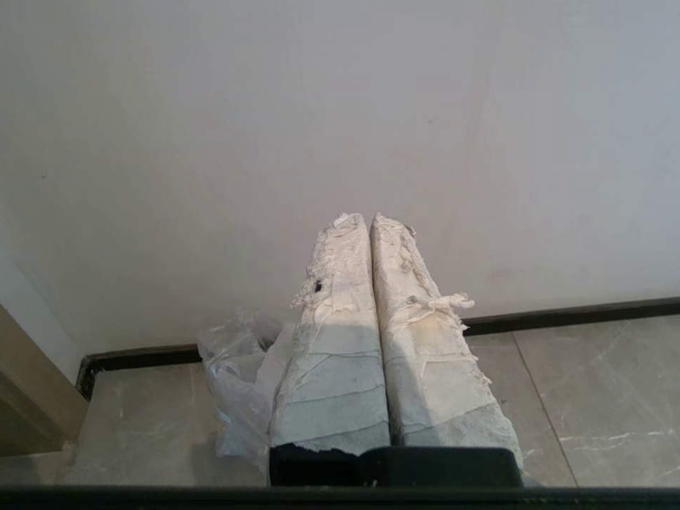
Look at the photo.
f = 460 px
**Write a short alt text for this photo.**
Two long fingers wrapped in worn, frayed white material point toward a plain pale wall above a grey tiled floor.

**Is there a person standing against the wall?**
No, nobody is standing against the wall.

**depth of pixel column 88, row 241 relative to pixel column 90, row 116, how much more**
13.6cm

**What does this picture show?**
A gripper's two tattered white-wrapped fingers are held close together in front of a bare wall, with a crumpled clear plastic bag on the grey tiled floor and a dark skirting strip along the wall's base.

